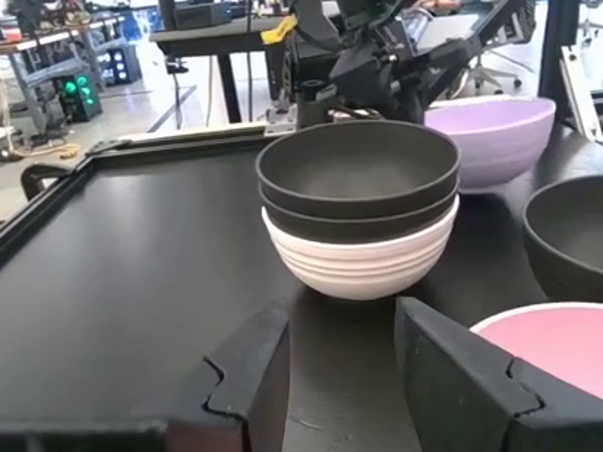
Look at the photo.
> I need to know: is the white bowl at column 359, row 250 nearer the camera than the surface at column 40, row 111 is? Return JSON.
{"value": true}
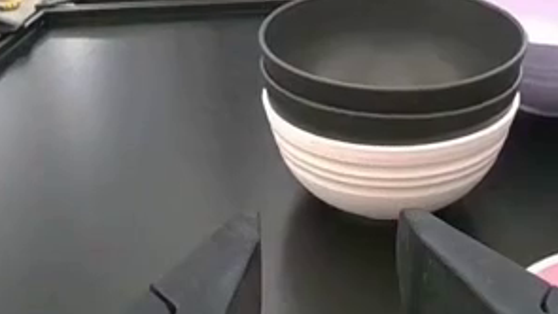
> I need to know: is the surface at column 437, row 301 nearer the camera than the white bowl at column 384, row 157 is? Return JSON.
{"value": true}
